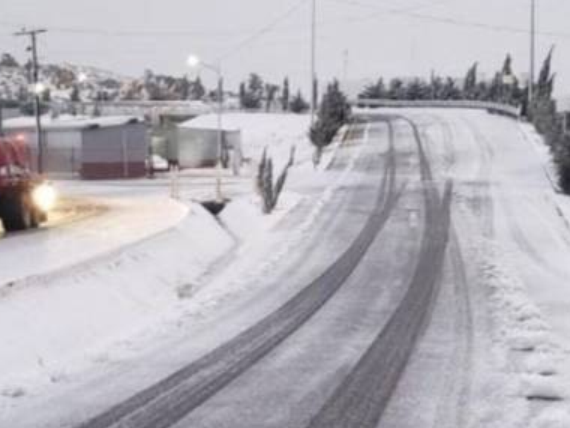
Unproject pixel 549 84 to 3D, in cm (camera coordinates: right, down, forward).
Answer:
(1895, -924, 7363)

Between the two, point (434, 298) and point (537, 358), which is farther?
point (434, 298)

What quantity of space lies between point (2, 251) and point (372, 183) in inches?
838

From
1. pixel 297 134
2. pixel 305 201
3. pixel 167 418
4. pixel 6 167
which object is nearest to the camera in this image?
pixel 167 418

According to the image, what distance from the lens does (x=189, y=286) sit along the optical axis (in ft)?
55.3

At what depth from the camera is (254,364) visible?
34.3 feet

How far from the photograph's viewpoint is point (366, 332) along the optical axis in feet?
40.9

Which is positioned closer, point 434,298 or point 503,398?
point 503,398

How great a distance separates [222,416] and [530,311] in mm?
6570

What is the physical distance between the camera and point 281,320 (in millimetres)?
13332

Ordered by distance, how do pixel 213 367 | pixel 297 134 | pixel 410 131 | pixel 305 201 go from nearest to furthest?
pixel 213 367 → pixel 305 201 → pixel 410 131 → pixel 297 134

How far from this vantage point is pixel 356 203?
32.4m

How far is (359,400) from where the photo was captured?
8.89 meters

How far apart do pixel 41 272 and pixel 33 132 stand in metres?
54.3

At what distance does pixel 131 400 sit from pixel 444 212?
2218 centimetres

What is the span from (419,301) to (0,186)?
13890 millimetres

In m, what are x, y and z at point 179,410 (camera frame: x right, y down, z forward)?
(-0.86, 1.59, 8.47)

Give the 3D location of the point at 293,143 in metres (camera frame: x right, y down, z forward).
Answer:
(0.52, -4.44, 64.74)

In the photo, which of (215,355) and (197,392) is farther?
(215,355)

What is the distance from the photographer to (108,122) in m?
63.5

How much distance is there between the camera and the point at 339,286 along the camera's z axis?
55.2ft

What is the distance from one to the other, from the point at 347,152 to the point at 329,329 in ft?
131

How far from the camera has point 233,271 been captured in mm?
18823
